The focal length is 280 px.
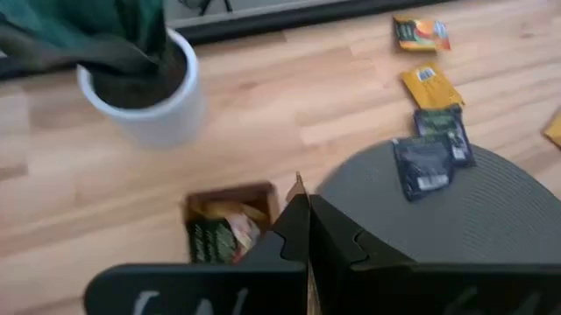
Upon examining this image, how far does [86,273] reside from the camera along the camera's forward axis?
25.3cm

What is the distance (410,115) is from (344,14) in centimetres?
16.1

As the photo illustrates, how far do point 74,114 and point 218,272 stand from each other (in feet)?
1.117

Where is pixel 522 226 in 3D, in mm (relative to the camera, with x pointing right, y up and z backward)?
(275, -76, -322)

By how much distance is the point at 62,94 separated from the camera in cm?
30.0

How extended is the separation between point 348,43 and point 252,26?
0.419 ft

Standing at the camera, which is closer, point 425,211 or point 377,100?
point 425,211

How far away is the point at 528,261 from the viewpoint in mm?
310

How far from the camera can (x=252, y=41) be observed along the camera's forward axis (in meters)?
0.353

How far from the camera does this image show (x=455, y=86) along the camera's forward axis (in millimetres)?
375

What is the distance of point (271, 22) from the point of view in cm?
34.9

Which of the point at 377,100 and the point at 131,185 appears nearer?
the point at 131,185

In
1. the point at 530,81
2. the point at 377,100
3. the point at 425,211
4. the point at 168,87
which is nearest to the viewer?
the point at 168,87

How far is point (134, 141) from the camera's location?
0.288m

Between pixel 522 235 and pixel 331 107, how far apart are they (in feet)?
0.857

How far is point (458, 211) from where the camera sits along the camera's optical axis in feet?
1.040

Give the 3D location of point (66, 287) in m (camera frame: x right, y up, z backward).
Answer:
(-0.191, -0.112, -0.247)
